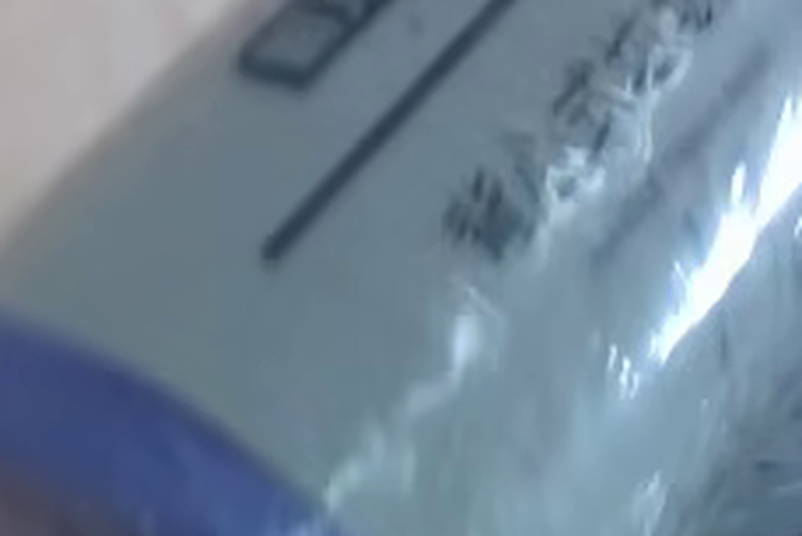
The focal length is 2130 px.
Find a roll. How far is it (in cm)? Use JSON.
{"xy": [401, 296], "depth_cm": 17.3}
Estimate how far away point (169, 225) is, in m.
0.176
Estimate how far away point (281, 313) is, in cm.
17.0
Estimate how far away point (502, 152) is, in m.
0.180
